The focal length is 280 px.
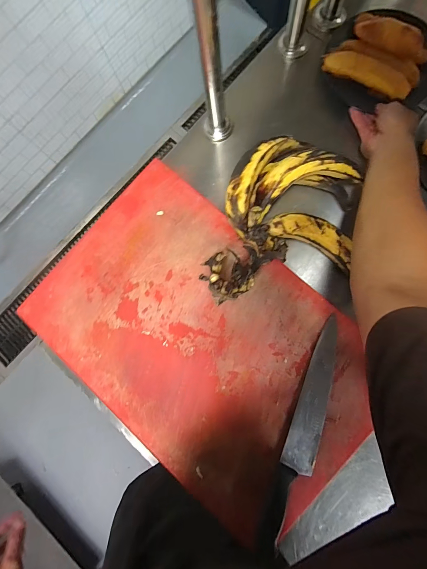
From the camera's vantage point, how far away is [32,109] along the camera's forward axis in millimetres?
1155

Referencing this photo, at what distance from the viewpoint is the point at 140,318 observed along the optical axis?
485 millimetres

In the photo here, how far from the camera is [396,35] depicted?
1.519 ft

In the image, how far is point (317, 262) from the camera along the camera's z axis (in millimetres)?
493

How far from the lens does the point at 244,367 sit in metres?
0.46

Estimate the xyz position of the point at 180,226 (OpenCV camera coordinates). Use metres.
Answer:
(-0.060, -0.102, 0.498)

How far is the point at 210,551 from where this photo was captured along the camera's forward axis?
43.0cm

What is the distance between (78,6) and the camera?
1.04 meters

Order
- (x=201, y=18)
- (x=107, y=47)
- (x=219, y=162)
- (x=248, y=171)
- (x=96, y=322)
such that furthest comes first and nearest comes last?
(x=107, y=47), (x=219, y=162), (x=96, y=322), (x=248, y=171), (x=201, y=18)

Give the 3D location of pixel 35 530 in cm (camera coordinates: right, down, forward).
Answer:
(-78.4, 108.0, 122.2)

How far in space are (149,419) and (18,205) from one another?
141.3cm

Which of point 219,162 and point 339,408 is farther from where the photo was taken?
point 219,162

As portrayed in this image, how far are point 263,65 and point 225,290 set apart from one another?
1045mm

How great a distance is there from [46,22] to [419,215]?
135.6 centimetres

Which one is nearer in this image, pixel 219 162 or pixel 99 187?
pixel 219 162

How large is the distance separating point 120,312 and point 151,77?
151.6 cm

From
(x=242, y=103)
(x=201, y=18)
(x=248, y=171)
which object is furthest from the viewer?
(x=242, y=103)

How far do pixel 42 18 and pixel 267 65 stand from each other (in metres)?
0.81

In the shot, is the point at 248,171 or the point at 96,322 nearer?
the point at 248,171

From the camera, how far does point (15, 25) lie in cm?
94.7

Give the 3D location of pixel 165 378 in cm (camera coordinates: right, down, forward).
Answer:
(-8.2, 16.0, 47.1)

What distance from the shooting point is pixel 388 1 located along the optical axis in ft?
1.99

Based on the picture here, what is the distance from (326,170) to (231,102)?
0.84 metres
